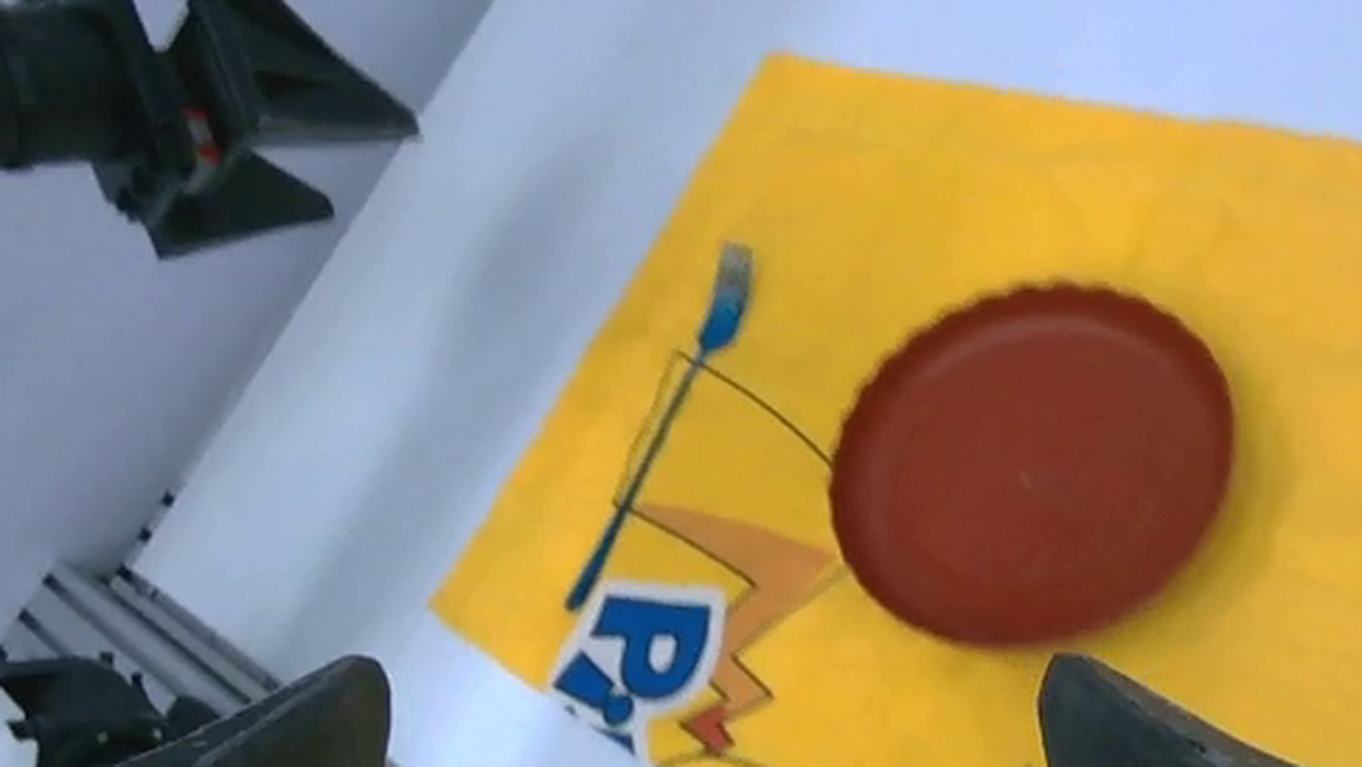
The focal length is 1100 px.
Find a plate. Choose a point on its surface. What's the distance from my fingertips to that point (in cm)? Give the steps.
Where the fingertips would meet: at (710, 676), depth ≈ 14.9 cm
Plate: at (1032, 462), depth ≈ 48.4 cm
Forward = object depth - fingertip depth = 48.4 - 14.9 = 33.5 cm
Right of the fingertips ≈ 13.3 cm
Down from the fingertips ≈ -4.8 cm
Distance = √(forward² + right² + down²) = √(33.5² + 13.3² + (-4.8)²) = 36.4 cm
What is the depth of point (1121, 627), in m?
0.443
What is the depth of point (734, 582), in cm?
53.3
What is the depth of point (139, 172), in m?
0.424
